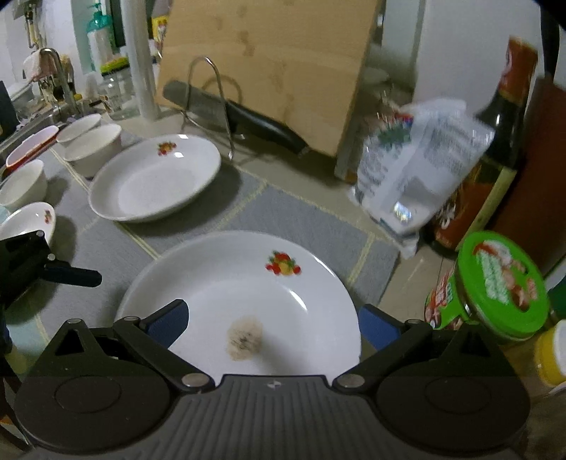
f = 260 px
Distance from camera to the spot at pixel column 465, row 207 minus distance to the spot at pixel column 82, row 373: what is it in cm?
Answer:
15.2 cm, approximately.
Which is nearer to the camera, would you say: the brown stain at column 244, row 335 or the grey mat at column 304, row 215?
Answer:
The brown stain is nearer.
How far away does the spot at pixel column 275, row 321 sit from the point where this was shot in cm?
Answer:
The spot at pixel column 275, row 321 sits about 20.6 cm away.
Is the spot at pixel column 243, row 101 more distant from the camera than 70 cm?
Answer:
no
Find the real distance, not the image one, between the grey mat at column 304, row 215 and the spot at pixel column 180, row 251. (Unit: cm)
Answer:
Just about 13.9 cm.
